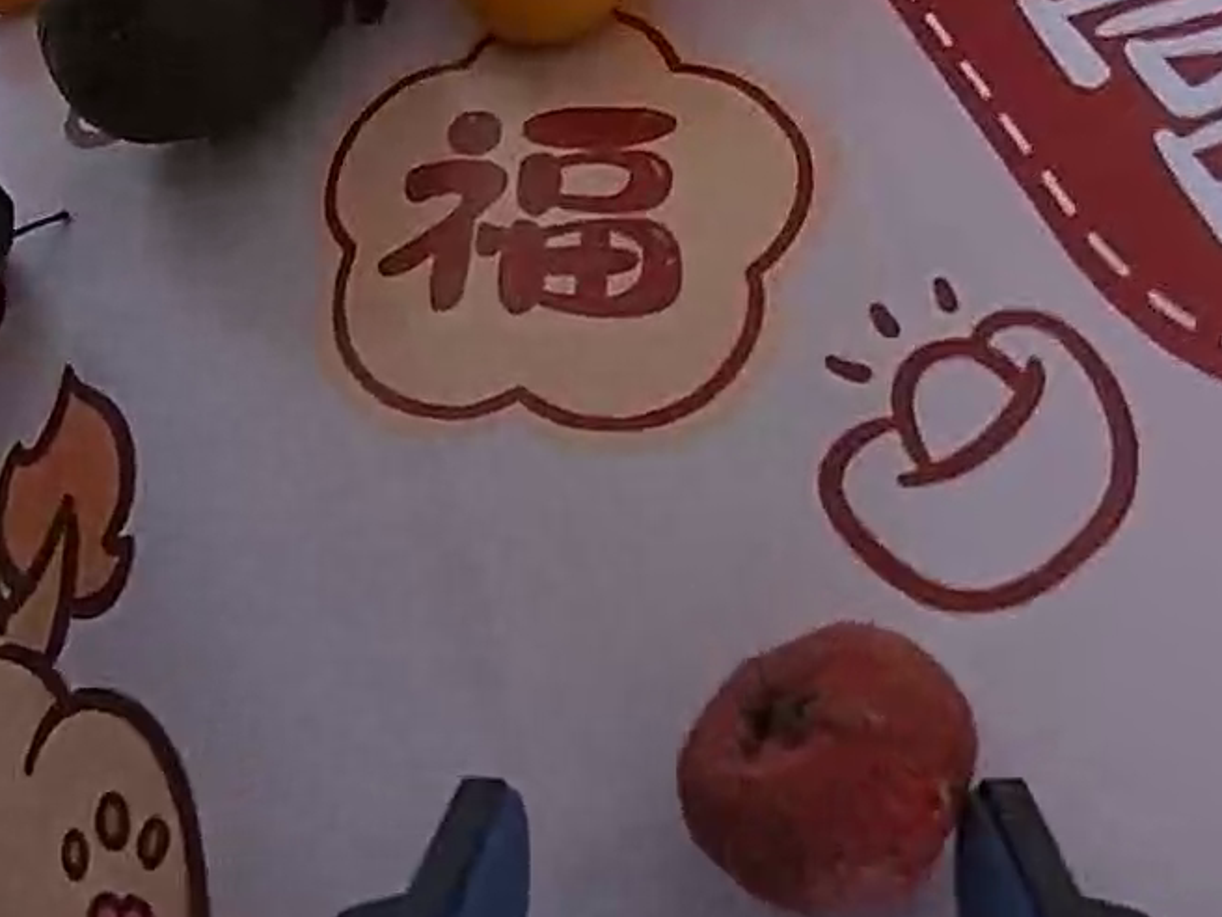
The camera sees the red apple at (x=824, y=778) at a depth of 109 mm.
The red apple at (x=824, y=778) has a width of 29 mm.
